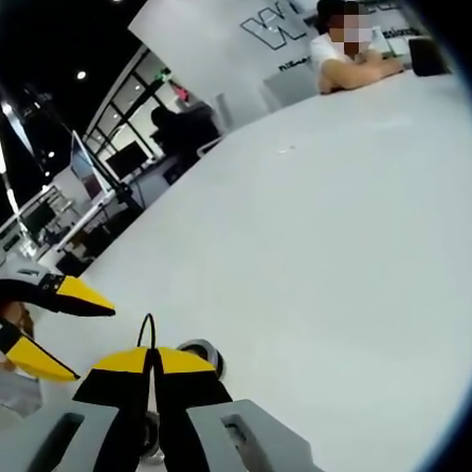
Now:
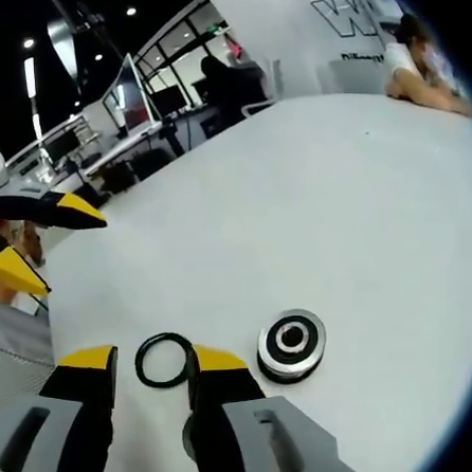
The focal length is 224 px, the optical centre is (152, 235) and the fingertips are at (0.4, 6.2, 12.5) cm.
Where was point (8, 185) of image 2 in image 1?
[5, 266]
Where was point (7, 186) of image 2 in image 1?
[4, 267]
